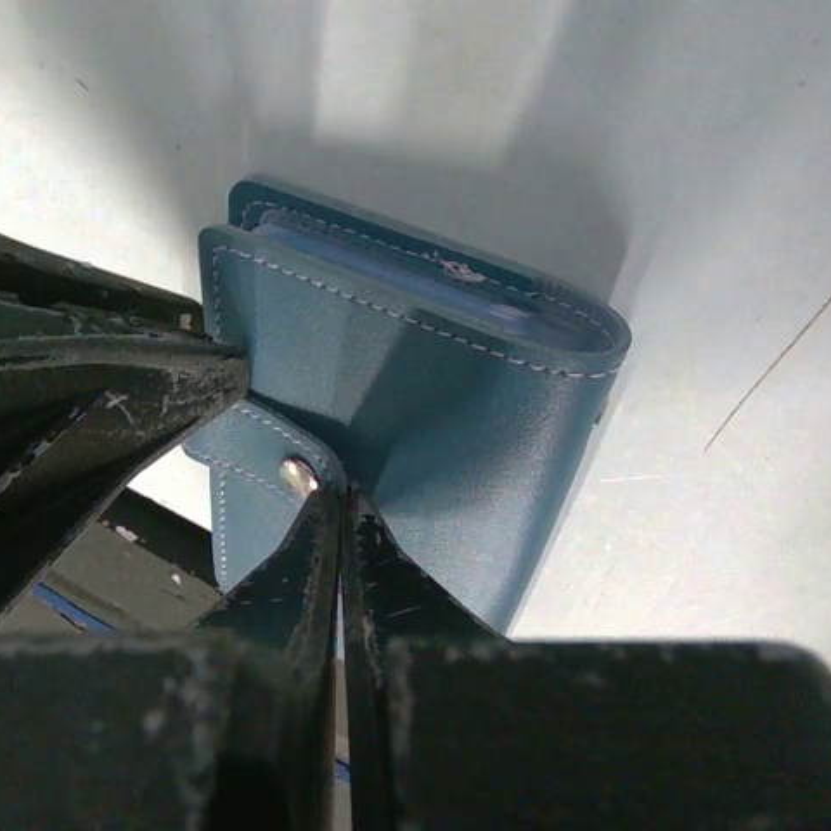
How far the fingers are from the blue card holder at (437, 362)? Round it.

approx 4cm

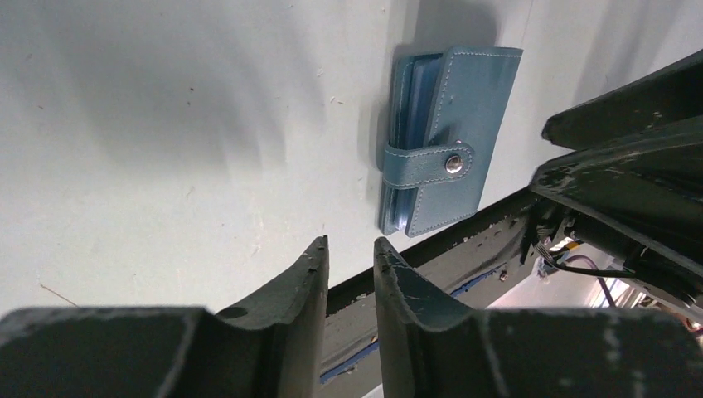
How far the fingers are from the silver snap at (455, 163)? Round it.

approx 8cm

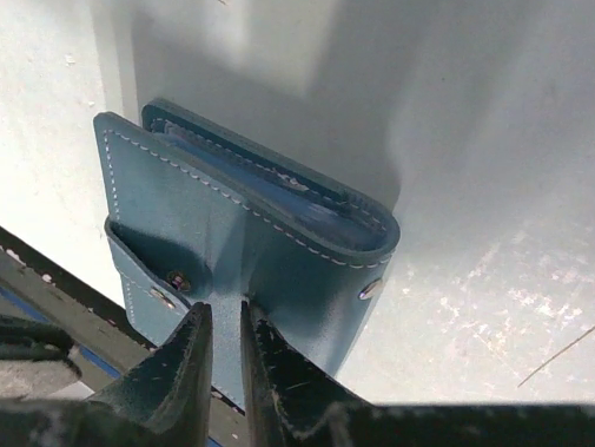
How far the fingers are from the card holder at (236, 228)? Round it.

approx 4cm

